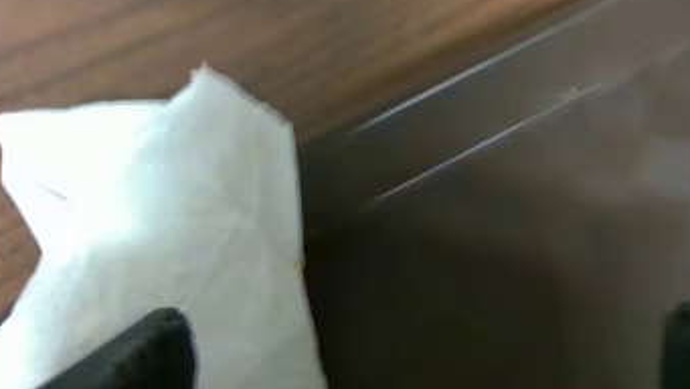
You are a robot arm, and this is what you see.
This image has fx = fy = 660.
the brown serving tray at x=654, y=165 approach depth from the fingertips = 5.2 cm
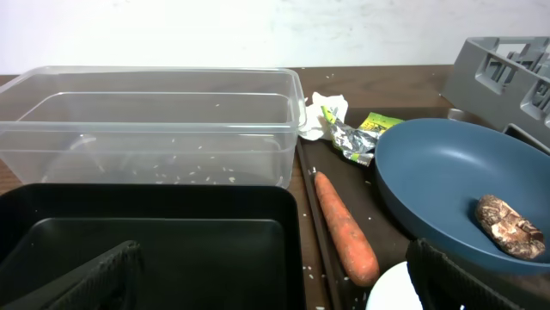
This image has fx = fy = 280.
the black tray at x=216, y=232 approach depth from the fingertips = 14.0 cm
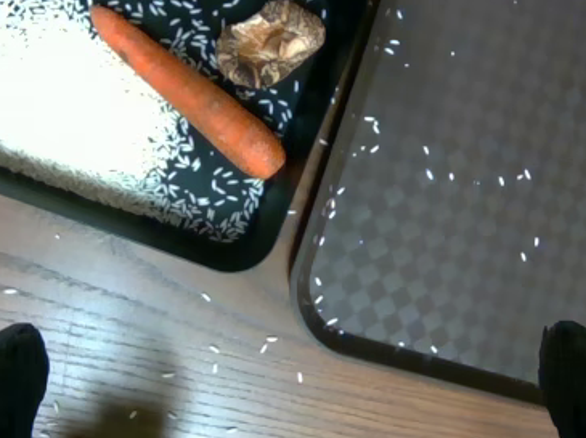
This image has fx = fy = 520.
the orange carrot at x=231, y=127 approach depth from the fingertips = 19.8 cm
